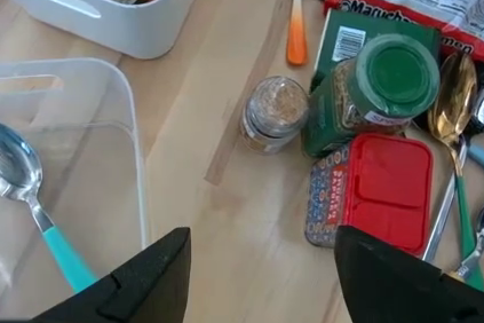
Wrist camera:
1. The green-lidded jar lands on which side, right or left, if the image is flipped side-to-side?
left
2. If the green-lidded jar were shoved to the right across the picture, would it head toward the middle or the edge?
the edge
